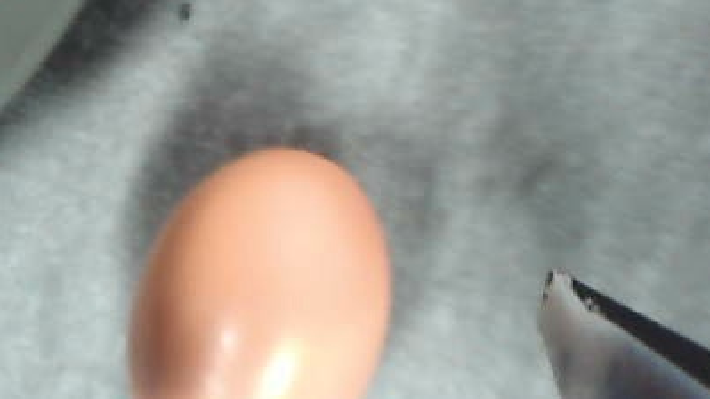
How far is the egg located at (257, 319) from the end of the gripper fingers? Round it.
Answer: 1 centimeter
